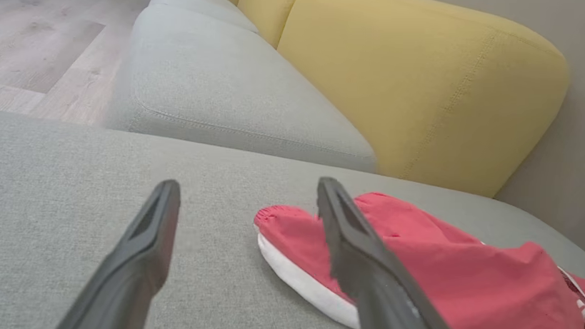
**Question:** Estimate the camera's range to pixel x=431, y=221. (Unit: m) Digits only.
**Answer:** 0.359

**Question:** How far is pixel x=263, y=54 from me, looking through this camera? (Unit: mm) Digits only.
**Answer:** 1128

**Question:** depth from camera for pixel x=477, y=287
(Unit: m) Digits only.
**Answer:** 0.293

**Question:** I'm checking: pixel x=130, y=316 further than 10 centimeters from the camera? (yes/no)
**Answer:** No.

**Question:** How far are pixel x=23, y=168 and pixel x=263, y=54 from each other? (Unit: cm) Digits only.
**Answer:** 93.5

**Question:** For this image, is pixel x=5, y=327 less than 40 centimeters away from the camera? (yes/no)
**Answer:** Yes.

